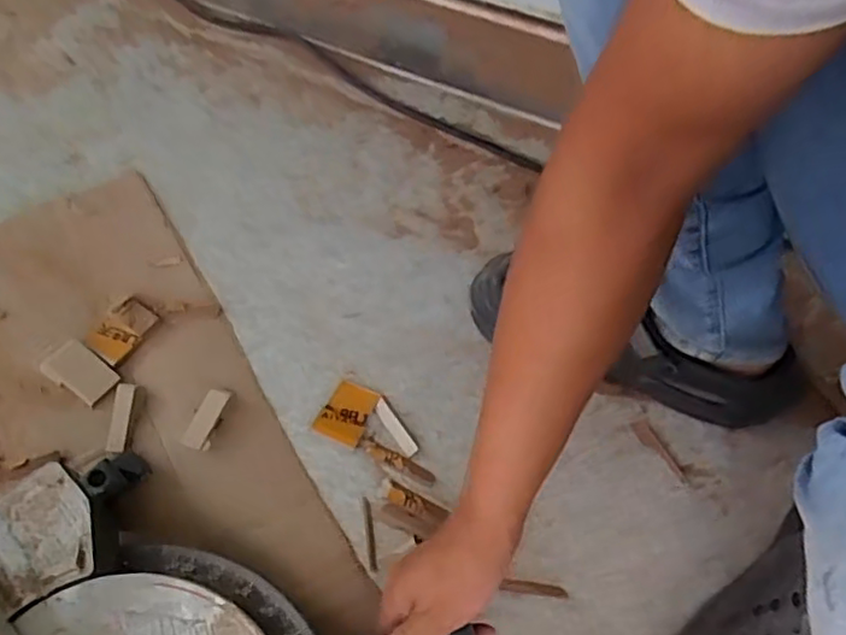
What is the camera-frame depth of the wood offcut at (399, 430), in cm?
65.1
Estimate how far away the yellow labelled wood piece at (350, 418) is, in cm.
65.9
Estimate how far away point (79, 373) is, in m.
0.68
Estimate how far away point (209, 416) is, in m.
0.65
